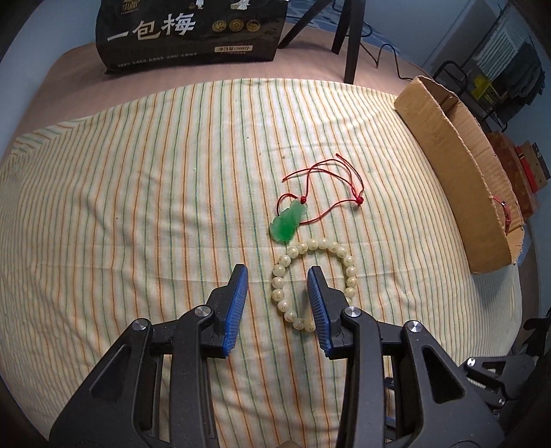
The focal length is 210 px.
Relative to the camera, pixel 364,283 sits at a depth of 14.0 centimetres.
Straight-line distance, pixel 367,83 to pixel 203,202: 30.5 centimetres.
From the lens, pixel 160,359 is about 5.9 centimetres away.
From the lens, pixel 361,120 is about 20.5 centimetres away.
The range from the camera to pixel 367,83 is 26.3 centimetres.
